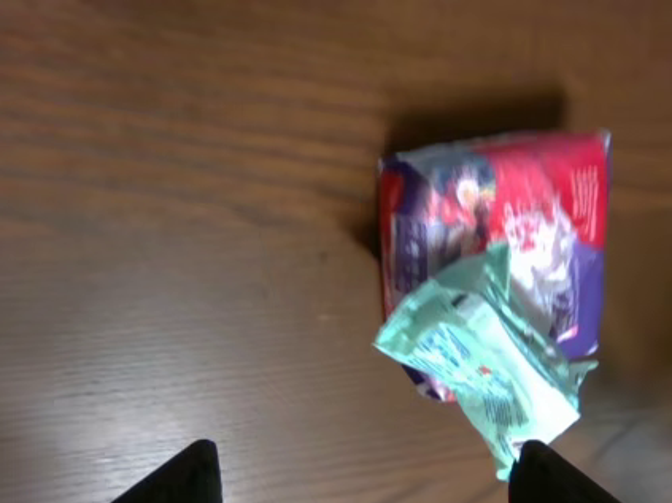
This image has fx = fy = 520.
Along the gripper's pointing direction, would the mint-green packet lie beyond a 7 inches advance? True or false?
False.
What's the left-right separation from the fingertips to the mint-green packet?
Right: 1.8 inches.
